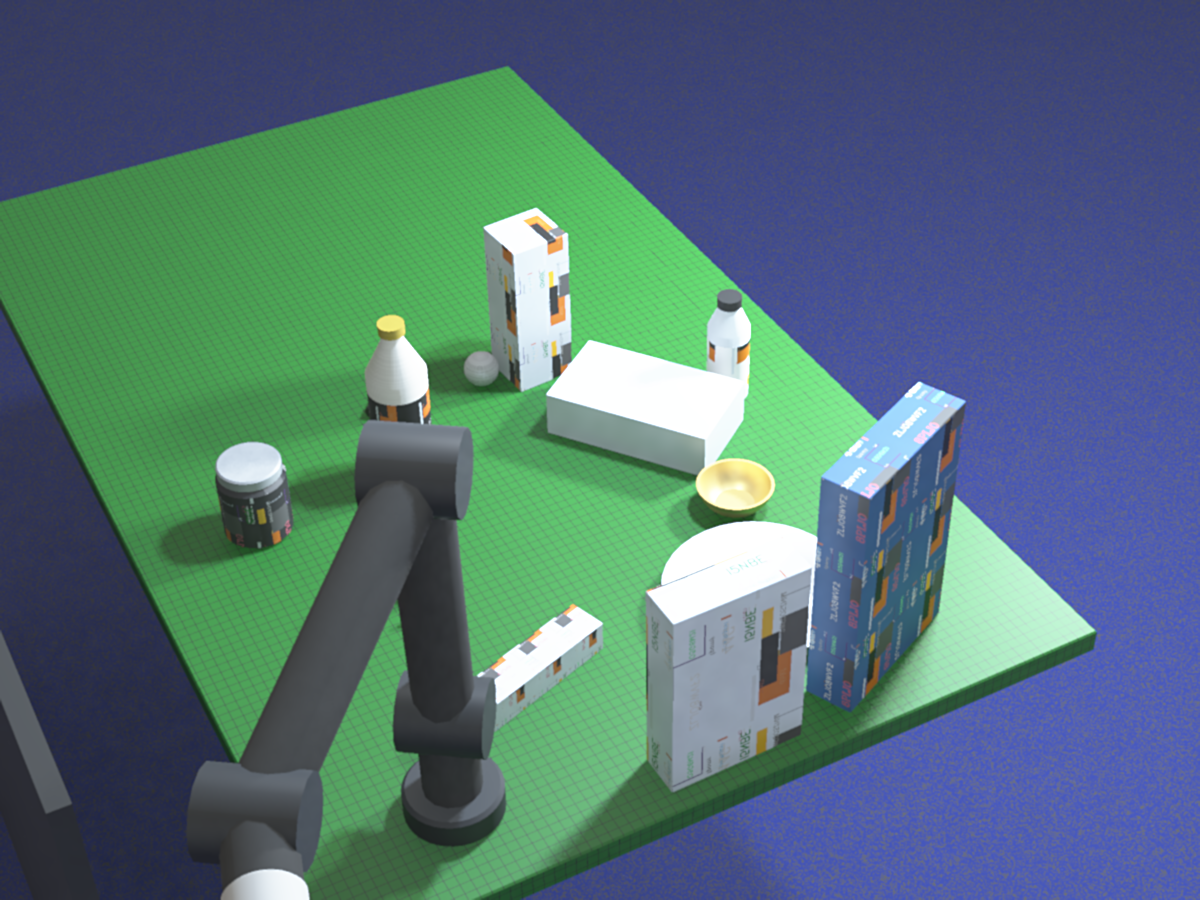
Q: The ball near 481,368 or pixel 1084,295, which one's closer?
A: Pretty sure it's the ball near 481,368.
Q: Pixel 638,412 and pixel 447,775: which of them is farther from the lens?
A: Pixel 638,412, it's more distant.
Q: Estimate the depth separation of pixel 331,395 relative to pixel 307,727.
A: Pixel 331,395 is 0.93 metres farther back.
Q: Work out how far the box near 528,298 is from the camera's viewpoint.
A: Close to 2.32 metres.
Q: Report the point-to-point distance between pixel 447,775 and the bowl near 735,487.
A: 0.58 metres
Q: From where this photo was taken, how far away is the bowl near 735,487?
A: Approximately 2.24 metres.
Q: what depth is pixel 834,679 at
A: Roughly 1.96 metres.
